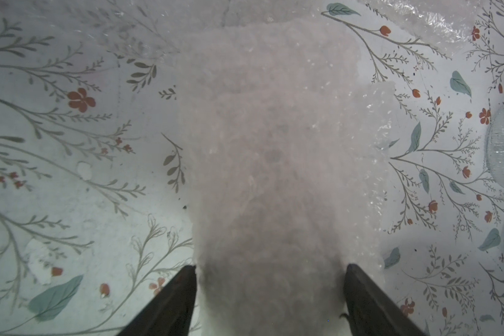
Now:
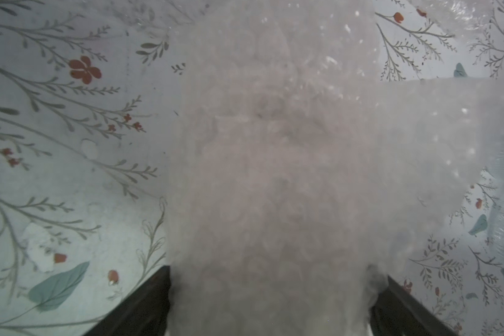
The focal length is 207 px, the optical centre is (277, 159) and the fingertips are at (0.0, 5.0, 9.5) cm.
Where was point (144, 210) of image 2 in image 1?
[133, 226]
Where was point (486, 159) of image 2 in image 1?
[494, 169]
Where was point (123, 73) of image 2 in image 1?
[115, 101]
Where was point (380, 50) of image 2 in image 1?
[366, 63]
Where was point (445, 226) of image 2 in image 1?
[450, 241]
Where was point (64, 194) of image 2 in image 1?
[61, 212]
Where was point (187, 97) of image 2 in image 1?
[173, 120]
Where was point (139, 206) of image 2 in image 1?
[129, 223]
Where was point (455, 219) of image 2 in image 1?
[462, 233]
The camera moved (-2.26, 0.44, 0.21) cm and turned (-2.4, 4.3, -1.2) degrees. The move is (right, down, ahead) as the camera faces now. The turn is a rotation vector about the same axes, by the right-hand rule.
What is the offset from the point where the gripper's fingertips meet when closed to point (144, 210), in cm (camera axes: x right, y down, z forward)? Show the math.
In image 1: (133, 226)
Lens distortion: small
Corrected for the turn = (133, 226) rotated by (2.4, -4.3, 1.2) degrees = (109, 217)
Shift in x = 109 - 144 = -35 px
Pixels from centre = 109 - 277 = -168 px
Depth = (focal length × move right - pixels from centre × move ahead) / shift = (207 × (-2.26) - (-168) × 0.21) / (-35) = (-467.82 - (-35.28)) / (-35) = -432.54 / (-35) = 12.4 cm
Right of the camera ≈ -7.9 cm
Down from the camera ≈ 2.9 cm
From the fingertips = (right, down, depth) - fingertips = (-7.9, 2.9, 12.4) - (0.0, 5.0, 9.5) = (-7.9, -2.1, 2.9) cm
Between the fingers? no
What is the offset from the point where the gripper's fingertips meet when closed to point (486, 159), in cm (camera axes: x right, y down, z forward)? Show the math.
In image 1: (494, 169)
Lens distortion: small
Corrected for the turn = (494, 169) rotated by (2.4, -4.3, 1.2) degrees = (463, 164)
Shift in x = 463 - 486 = -23 px
Pixels from centre = 463 - 277 = 186 px
Depth = (focal length × move right - pixels from centre × move ahead) / shift = (207 × (-2.26) - 186 × 0.21) / (-23) = (-467.82 - 39.06) / (-23) = -506.88 / (-23) = 22.0 cm
Right of the camera ≈ 22.5 cm
Down from the camera ≈ 0.0 cm
From the fingertips = (right, down, depth) - fingertips = (22.5, 0.0, 22.0) - (0.0, 5.0, 9.5) = (22.5, -5.0, 12.5) cm
Between the fingers? no
